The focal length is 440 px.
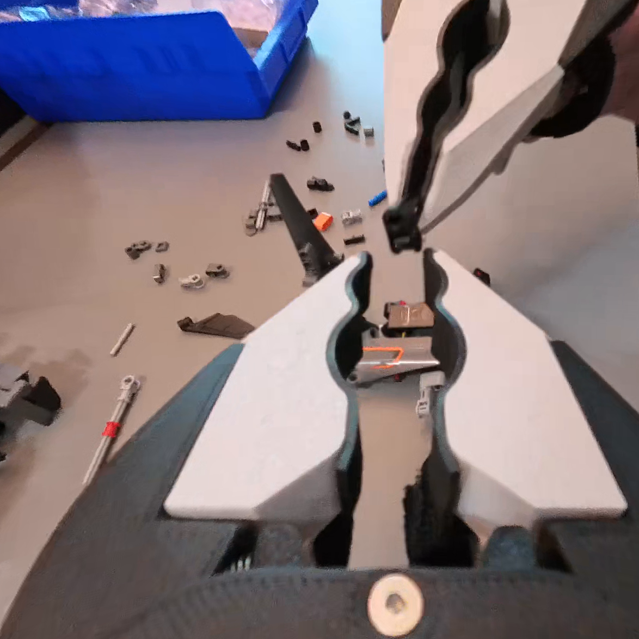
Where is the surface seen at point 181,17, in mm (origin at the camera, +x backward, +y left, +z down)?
(-370, 108, -244)

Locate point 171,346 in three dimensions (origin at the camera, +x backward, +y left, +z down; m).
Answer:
(-0.314, 0.094, 0.018)

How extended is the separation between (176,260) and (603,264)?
0.311 meters

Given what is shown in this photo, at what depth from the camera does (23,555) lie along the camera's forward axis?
0.260 meters

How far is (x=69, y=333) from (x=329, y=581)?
0.336 metres

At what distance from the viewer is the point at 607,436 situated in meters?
0.066

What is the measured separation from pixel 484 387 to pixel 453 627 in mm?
41

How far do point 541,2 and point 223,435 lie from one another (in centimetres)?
15.3

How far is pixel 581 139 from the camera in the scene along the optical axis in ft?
1.091

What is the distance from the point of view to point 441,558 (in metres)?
0.203

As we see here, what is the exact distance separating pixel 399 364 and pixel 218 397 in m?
0.161

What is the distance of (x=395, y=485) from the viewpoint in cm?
22.7

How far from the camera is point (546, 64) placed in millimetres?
119

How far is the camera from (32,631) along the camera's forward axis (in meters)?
0.059

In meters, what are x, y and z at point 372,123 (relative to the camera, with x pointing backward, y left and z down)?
(-0.409, -0.052, -0.187)

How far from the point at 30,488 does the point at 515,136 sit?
12.04 inches

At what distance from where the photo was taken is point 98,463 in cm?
27.5

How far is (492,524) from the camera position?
0.065 metres
